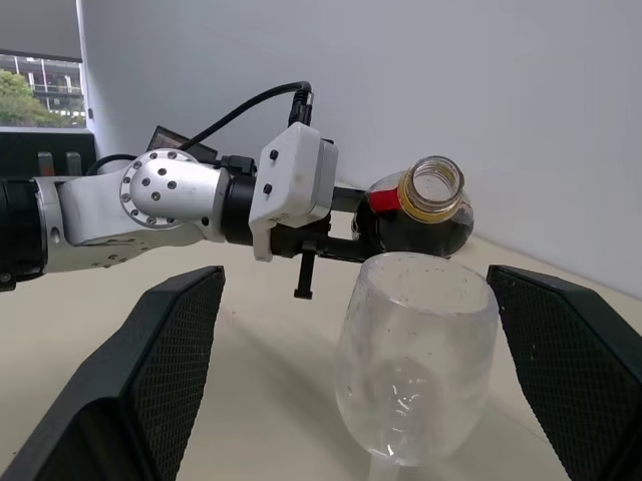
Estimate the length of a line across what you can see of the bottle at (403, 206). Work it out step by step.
Physical span ≈ 6.5 cm
Opposite edges: (358, 206), (470, 206)
Span in the image = 470 - 358 = 112 px
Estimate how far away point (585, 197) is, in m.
0.602
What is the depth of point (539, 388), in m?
0.080
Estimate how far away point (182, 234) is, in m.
0.261
